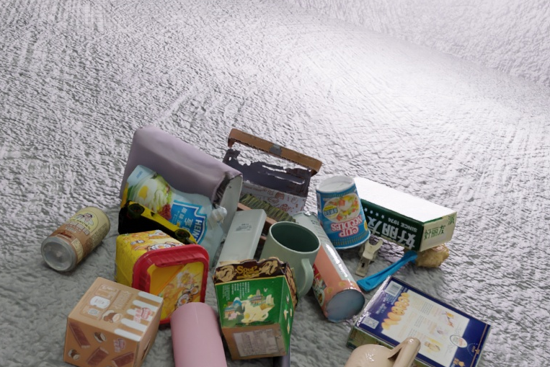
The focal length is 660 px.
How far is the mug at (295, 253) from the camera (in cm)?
102.9
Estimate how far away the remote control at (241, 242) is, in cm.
107.1
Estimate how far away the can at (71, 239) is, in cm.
100.3
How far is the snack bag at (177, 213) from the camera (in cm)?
107.5
